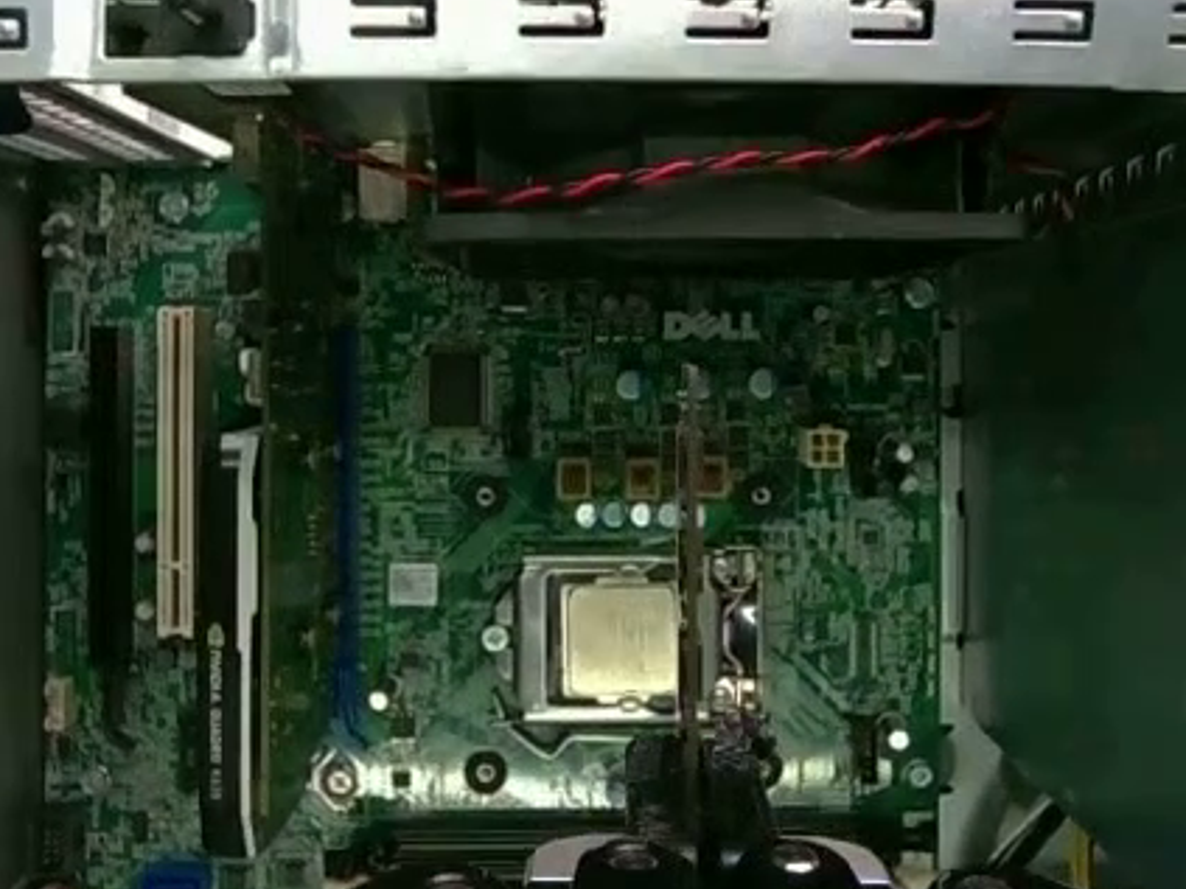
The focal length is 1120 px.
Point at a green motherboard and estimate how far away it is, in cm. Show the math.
Location: (365, 483)
Edge pixels: (48, 572), (937, 579)
Size in pixels = √((937 - 48)² + (579 - 572)²) = 889 px
True size ≈ 24.2 cm
Distance from the camera = focal length × true size / size in pixels = 1120 × 24.2 / 889 = 30.5 cm
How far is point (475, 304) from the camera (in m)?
0.30
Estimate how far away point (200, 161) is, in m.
0.30
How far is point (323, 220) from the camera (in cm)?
27.1
